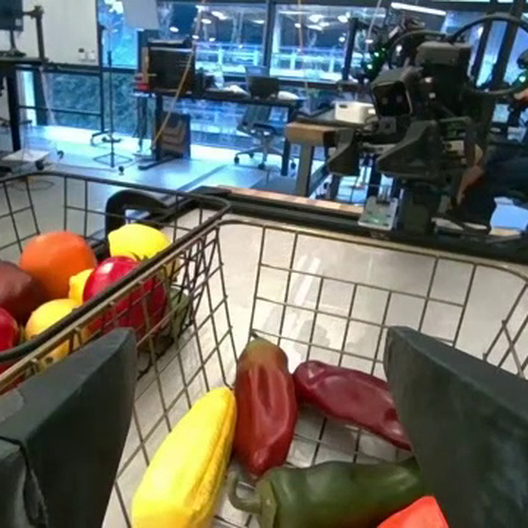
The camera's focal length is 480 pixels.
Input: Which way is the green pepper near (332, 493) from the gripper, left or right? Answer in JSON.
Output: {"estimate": "right"}
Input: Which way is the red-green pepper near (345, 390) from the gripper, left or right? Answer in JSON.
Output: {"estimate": "right"}
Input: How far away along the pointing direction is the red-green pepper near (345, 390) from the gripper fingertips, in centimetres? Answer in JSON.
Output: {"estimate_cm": 19.0}
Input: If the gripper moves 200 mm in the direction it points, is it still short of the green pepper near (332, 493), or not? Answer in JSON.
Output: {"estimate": false}
